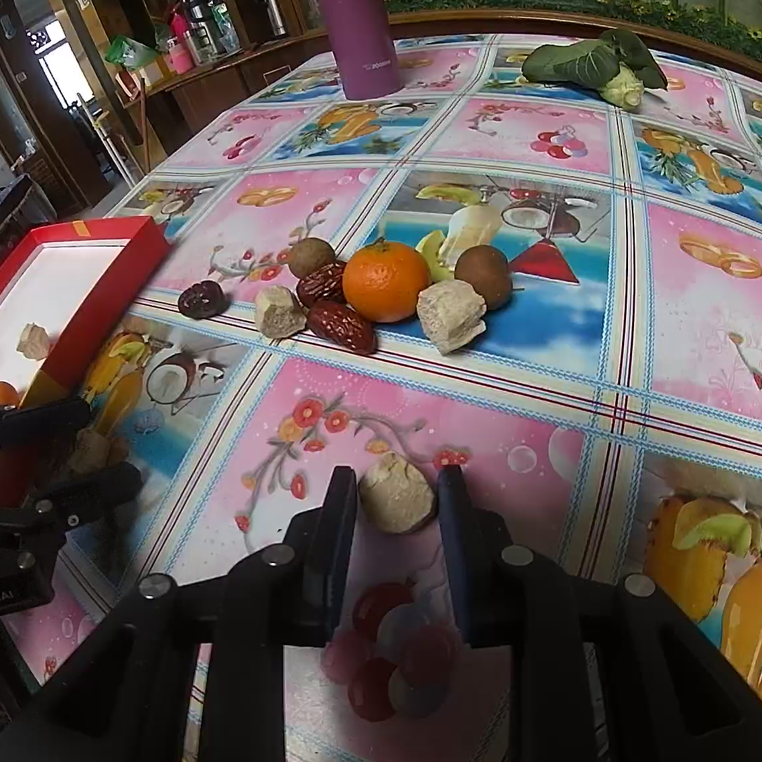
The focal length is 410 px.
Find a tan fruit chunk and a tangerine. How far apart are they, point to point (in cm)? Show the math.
Tan fruit chunk: at (397, 501), depth: about 11.8 cm
Tangerine: at (386, 282), depth: about 15.1 cm
Gap in the image plane: about 7.3 cm
Depth gap = 15.1 - 11.8 = 3.3 cm
Distance = sqrt(gap in the image plane^2 + depth gap^2) = sqrt(7.3^2 + 3.3^2) = 8.0 cm
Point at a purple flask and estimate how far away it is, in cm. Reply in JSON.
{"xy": [363, 26], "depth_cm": 28.1}
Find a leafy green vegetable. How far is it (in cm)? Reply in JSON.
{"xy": [591, 63], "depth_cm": 25.3}
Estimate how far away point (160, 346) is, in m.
0.20
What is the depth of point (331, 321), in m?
0.16
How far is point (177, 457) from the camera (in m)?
0.15
